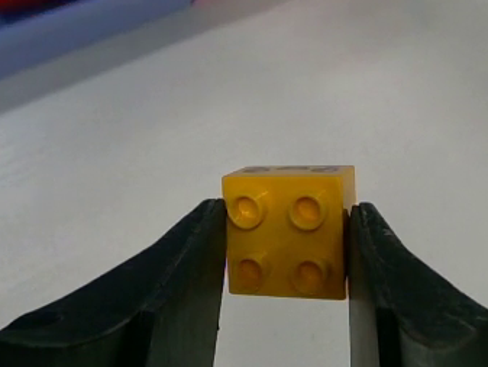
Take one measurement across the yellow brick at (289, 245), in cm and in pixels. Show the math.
Physical size ≈ 3.2 cm
Edge pixels: (289, 167), (289, 296)
Size in pixels = 296 − 167 = 129 px
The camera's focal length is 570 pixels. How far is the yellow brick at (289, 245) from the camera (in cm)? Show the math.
Distance from the camera = focal length × physical size / size in pixels = 570 × 3.2 / 129 = 14.1 cm
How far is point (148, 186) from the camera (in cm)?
31.9
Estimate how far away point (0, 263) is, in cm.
28.4
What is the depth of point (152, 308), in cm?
8.0
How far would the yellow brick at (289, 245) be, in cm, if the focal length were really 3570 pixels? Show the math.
Distance from the camera = focal length × physical size / size in pixels = 3570 × 3.2 / 129 = 88.6 cm
